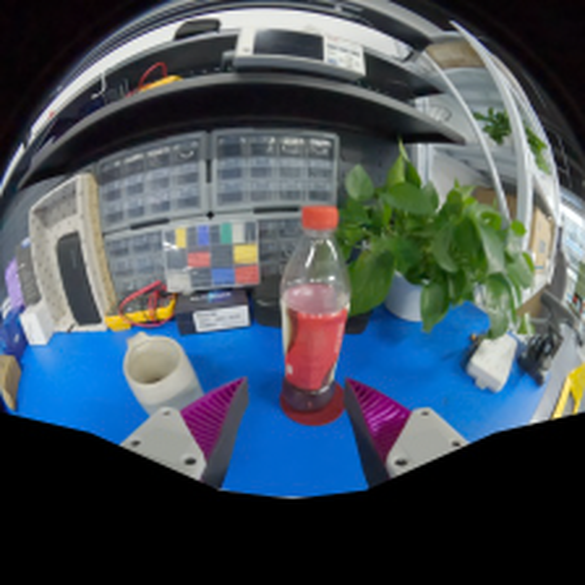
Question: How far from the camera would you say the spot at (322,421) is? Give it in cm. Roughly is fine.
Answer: Close to 25 cm.

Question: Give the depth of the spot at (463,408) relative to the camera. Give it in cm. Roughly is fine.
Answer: That's 23 cm.

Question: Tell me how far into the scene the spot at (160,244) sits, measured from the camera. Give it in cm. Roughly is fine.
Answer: About 43 cm from the camera.

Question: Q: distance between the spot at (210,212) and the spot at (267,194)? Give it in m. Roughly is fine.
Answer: Looks like 0.13 m.

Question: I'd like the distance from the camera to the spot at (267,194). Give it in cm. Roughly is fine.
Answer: About 45 cm.

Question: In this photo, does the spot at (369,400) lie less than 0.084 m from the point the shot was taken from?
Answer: no

